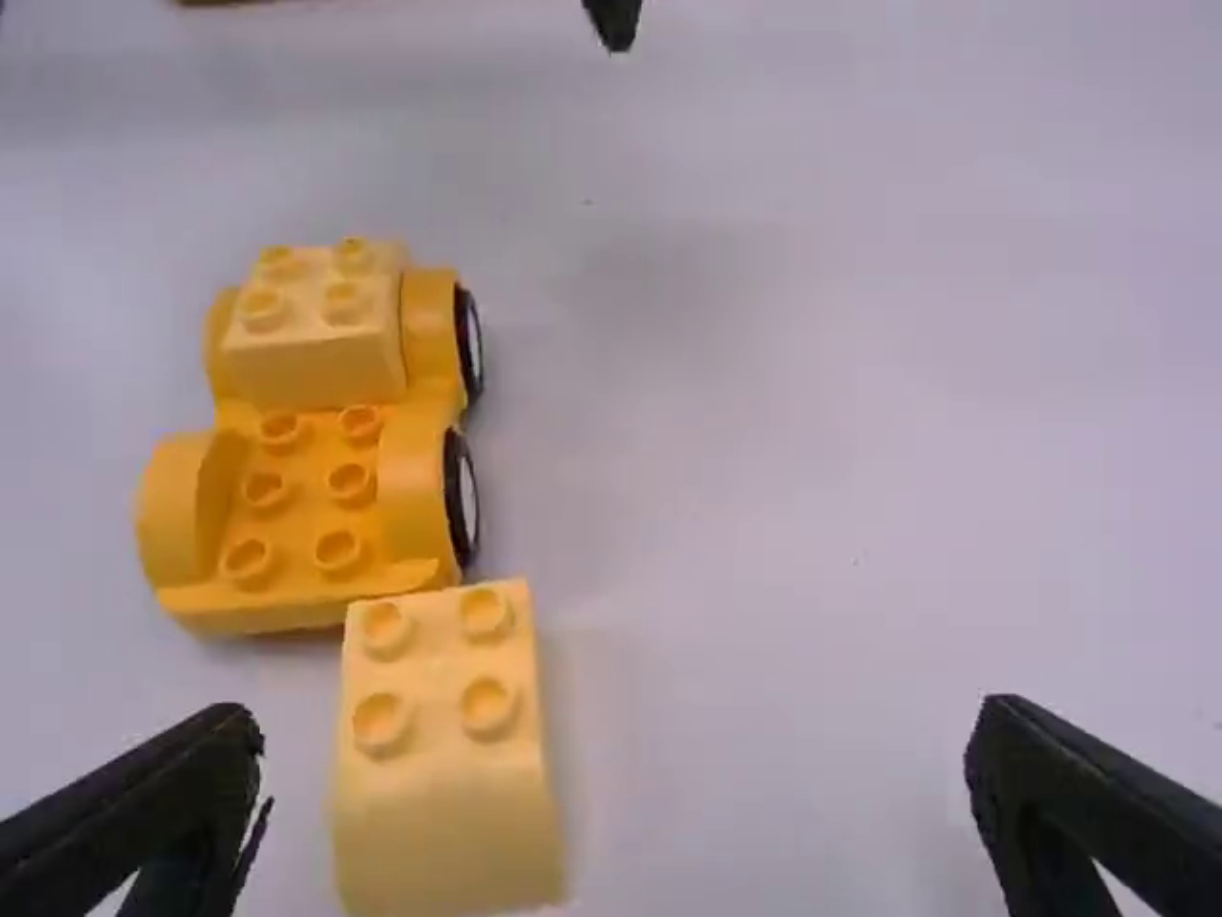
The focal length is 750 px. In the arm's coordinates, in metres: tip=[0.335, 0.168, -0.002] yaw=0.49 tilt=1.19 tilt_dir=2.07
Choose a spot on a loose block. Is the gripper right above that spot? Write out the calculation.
Loose block: at (449, 784)
Where the gripper would land: (624, 837)
Offset right in the picture ~ -0.026 m
Offset up in the picture ~ 0.002 m
Picture right, in the arm's axes = (cos(yaw), sin(yaw)) = (cos(0.49), sin(0.49)) = (0.882, 0.471)
Picture up, in the arm's axes = (-sin(yaw), cos(yaw)) = (-0.471, 0.882)
Move = offset right * picture right + offset up * picture up = -0.026 * (0.882, 0.471) + 0.002 * (-0.471, 0.882) = (-0.024, -0.010) m
Target = tip + move = (0.335, 0.168) + (-0.024, -0.010) = (0.311, 0.158) m
Distance to move = sqrt((-0.024)**2 + (-0.010)**2) = 0.026 m
Lined up (within 0.02 m)? 0.026 >= 0.02, so no
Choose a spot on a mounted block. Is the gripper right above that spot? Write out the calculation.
Mounted block: at (316, 348)
Where the gripper would land: (624, 837)
Offset right in the picture ~ -0.061 m
Offset up in the picture ~ 0.083 m
Picture right, in the arm's axes = (cos(yaw), sin(yaw)) = (cos(0.49), sin(0.49)) = (0.882, 0.471)
Picture up, in the arm's axes = (-sin(yaw), cos(yaw)) = (-0.471, 0.882)
Move = offset right * picture right + offset up * picture up = -0.061 * (0.882, 0.471) + 0.083 * (-0.471, 0.882) = (-0.093, 0.044) m
Target = tip + move = (0.335, 0.168) + (-0.093, 0.044) = (0.242, 0.212) m
Distance to move = sqrt((-0.093)**2 + 0.044**2) = 0.103 m
Lined up (within 0.02 m)? 0.103 >= 0.02, so no
